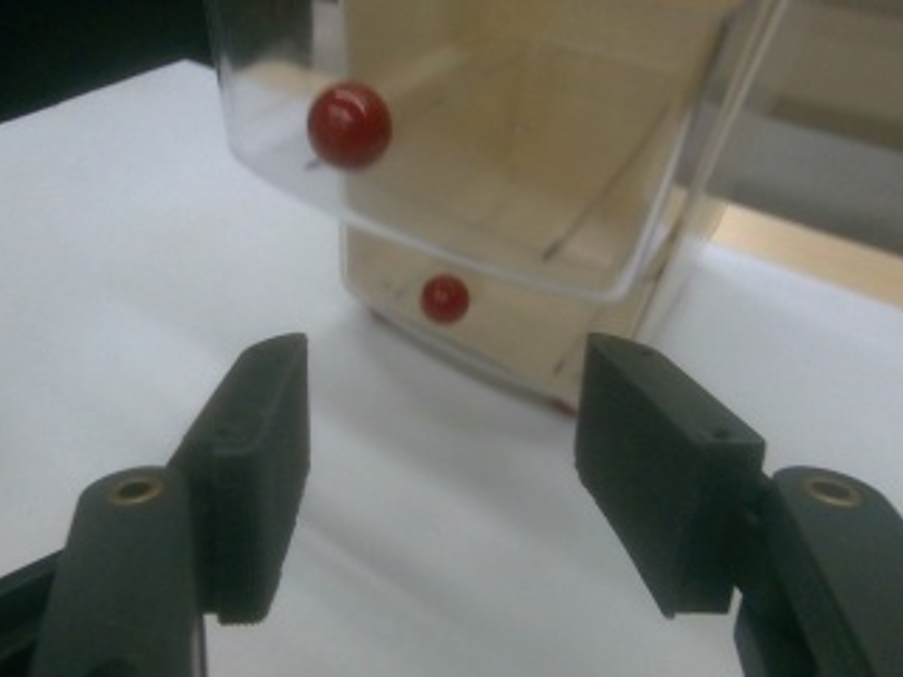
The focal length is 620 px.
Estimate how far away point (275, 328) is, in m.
0.28
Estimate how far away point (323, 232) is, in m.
0.34
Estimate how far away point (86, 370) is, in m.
0.26
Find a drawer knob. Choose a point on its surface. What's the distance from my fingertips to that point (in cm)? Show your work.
Where the fingertips would meet: at (439, 374), depth ≈ 11.2 cm
Drawer knob: at (444, 297), depth ≈ 20.8 cm
Forward = object depth - fingertip depth = 20.8 - 11.2 = 9.6 cm
Right of the fingertips ≈ 0.9 cm
Down from the fingertips ≈ -2.0 cm
Total distance = √(forward² + right² + down²) = √(9.6² + 0.9² + (-2.0)²) = 9.8 cm
